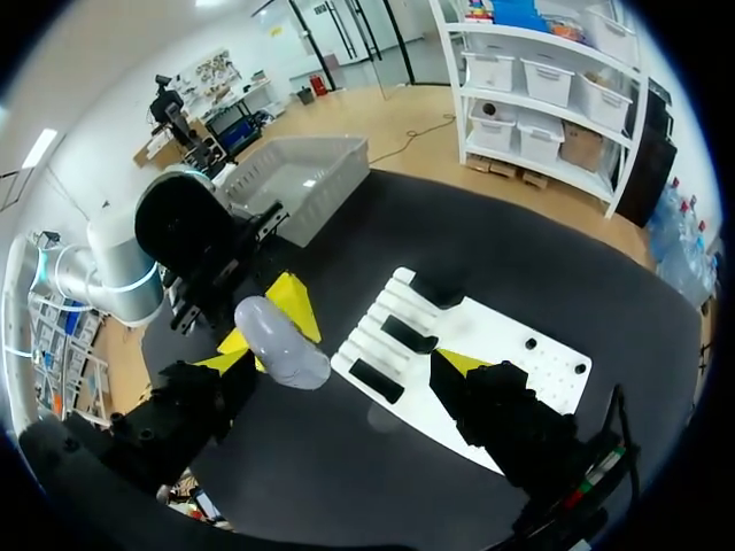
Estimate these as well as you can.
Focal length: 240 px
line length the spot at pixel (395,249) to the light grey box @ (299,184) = 12.4 inches.
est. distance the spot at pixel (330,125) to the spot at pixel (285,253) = 106.2 inches.
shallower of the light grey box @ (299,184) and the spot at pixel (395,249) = The spot at pixel (395,249).
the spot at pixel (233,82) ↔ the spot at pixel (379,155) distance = 133.3 inches.
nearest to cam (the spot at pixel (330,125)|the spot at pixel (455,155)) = The spot at pixel (455,155).
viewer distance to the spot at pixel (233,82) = 113.7 inches.
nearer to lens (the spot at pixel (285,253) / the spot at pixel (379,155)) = The spot at pixel (285,253).
